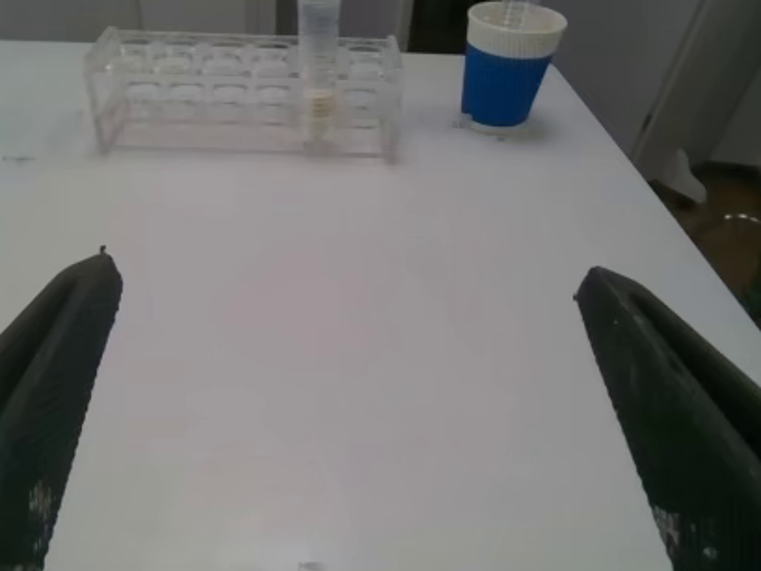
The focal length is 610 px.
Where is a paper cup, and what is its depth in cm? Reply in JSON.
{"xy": [508, 53], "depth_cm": 47.5}
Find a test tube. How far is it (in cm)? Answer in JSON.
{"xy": [322, 2], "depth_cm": 42.9}
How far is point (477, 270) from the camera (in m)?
0.381
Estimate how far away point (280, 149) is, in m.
0.486
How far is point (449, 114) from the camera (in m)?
0.549
